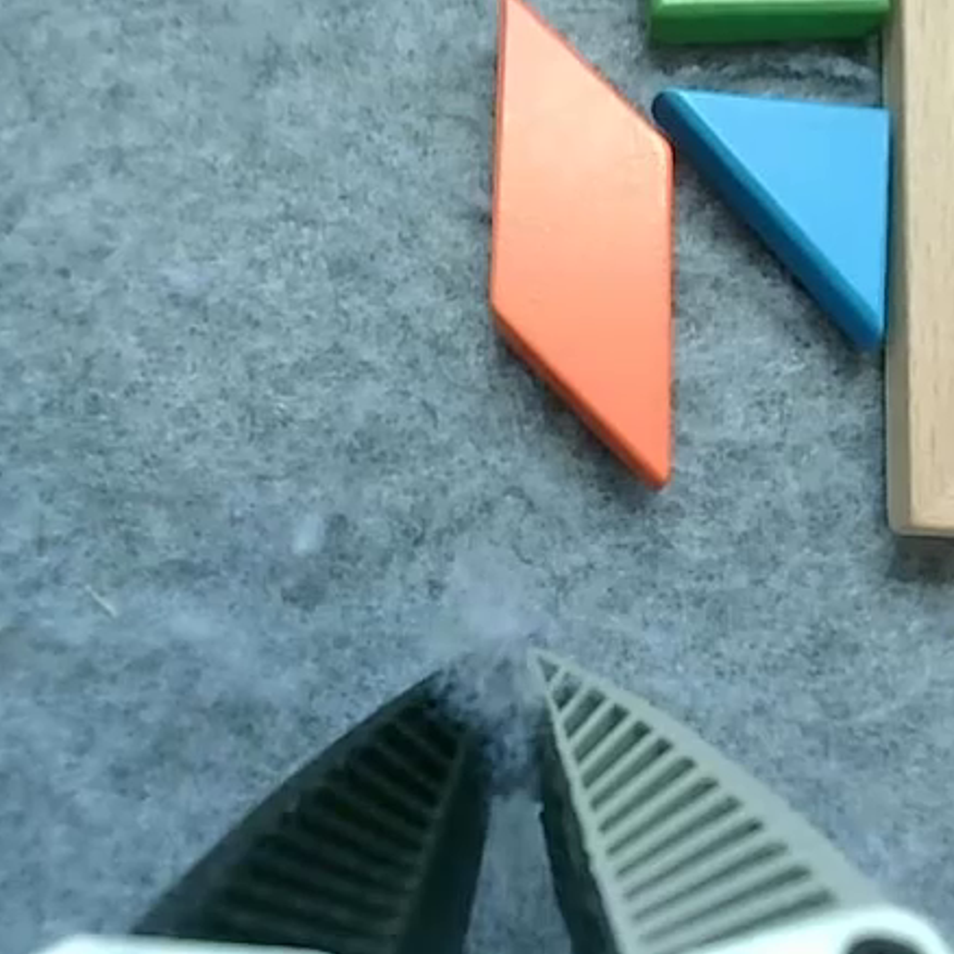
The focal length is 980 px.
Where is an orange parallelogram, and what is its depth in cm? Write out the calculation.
Location: (582, 168)
Edge pixels: (493, 240), (669, 240)
Apparent span = 669 - 493 = 176 px
Real span ≈ 2.4 cm
Distance = focal length × real span / apparent span = 980 × 2.4 / 176 = 13.4 cm
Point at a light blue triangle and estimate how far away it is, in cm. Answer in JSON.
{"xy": [800, 166], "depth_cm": 13.9}
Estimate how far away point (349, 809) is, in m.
0.100
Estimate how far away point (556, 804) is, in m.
0.108
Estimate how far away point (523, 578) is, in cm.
13.8
